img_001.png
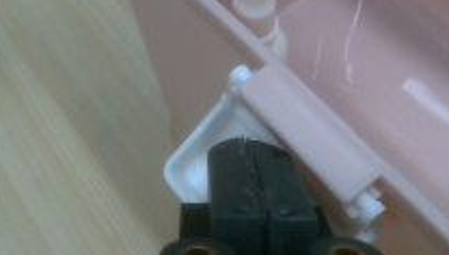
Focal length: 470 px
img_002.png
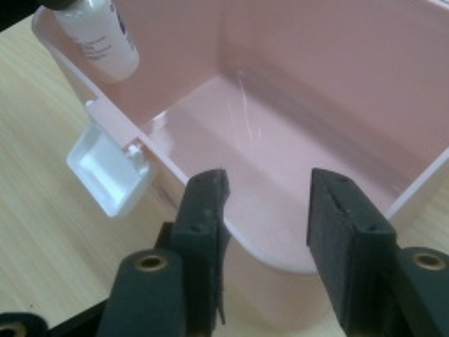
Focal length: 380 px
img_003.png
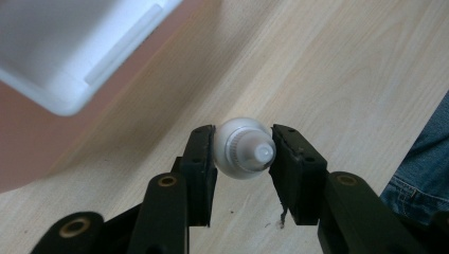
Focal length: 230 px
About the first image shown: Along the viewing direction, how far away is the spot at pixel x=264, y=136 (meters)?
I'd say 0.085 m.

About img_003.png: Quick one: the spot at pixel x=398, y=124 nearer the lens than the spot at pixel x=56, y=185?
No

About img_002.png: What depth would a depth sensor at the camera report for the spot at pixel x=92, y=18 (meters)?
Estimated at 0.195 m.

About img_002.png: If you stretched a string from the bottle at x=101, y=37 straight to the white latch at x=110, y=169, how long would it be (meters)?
About 0.075 m.

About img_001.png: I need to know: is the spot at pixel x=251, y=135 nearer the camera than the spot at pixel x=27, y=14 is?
Yes

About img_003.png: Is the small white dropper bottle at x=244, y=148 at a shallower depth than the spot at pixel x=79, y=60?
No

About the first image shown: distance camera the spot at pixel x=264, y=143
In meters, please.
0.086 m, roughly.

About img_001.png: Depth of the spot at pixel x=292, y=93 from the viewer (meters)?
Estimated at 0.077 m.

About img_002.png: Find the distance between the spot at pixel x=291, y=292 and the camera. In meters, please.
The depth is 0.139 m.

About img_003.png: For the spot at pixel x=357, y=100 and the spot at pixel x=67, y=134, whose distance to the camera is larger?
That's the spot at pixel x=357, y=100.

